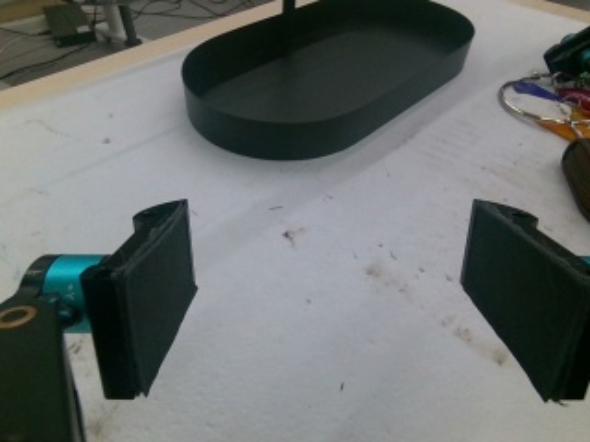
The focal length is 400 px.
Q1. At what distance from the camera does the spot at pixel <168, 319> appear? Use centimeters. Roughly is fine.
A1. 9

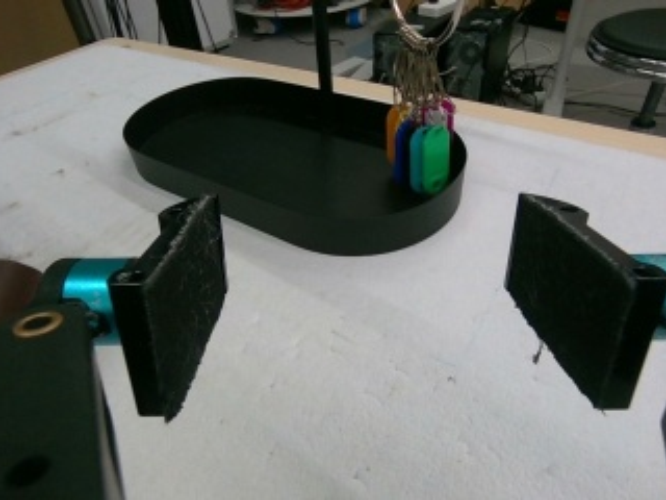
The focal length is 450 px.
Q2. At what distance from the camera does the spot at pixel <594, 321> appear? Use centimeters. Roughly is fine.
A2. 8

